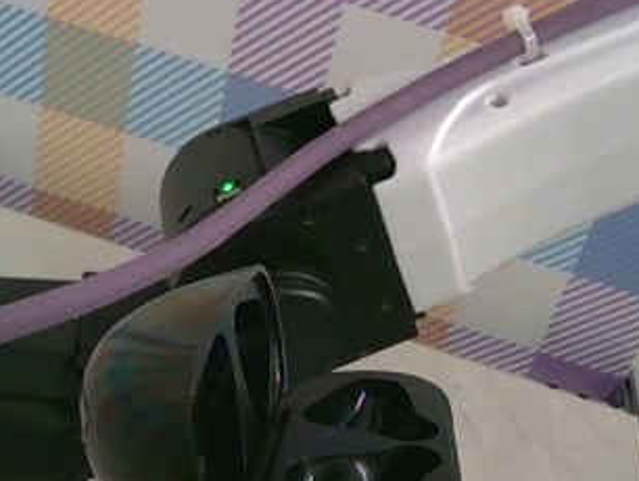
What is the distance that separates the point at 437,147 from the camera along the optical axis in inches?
8.75

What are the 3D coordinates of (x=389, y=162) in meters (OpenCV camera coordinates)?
(0.019, -0.021, 0.219)

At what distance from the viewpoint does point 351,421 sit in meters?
0.101

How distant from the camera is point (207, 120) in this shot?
0.769 meters

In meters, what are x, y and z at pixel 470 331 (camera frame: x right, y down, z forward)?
(0.148, 0.089, 0.795)

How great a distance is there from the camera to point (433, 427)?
93 millimetres

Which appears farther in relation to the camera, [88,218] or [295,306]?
[88,218]

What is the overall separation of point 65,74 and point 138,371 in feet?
2.473

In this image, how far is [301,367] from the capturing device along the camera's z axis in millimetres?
222

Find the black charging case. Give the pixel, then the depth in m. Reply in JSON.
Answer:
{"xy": [362, 475], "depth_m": 0.087}

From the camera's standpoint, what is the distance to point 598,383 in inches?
30.98

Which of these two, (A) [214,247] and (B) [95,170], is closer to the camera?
(A) [214,247]

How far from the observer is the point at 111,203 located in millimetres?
830

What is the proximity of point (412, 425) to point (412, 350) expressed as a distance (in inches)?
24.72

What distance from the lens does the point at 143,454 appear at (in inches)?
3.02

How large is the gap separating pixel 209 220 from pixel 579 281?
0.603 metres

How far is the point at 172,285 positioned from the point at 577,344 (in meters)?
0.623

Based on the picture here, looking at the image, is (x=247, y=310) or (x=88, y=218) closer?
(x=247, y=310)
